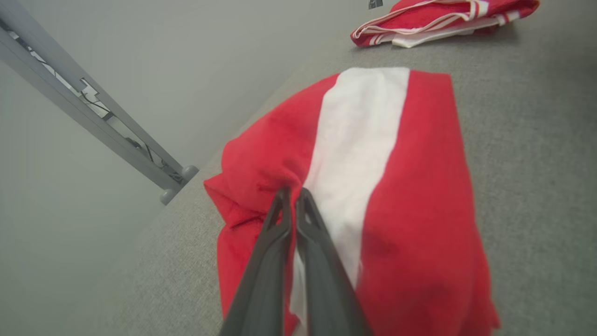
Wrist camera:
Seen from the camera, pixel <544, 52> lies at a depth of 0.211 meters.
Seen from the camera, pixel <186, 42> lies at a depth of 0.487 meters.
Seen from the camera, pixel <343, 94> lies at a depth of 0.116 meters.
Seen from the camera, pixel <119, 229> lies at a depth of 0.486 meters.
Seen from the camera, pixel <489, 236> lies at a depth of 0.132 meters.
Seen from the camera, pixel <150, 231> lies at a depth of 0.277 meters.
